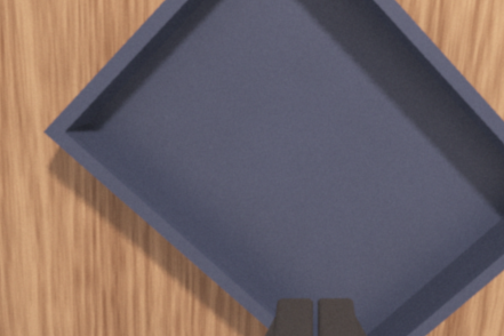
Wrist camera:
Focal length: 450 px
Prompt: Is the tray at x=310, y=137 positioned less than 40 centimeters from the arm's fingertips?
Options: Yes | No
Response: Yes

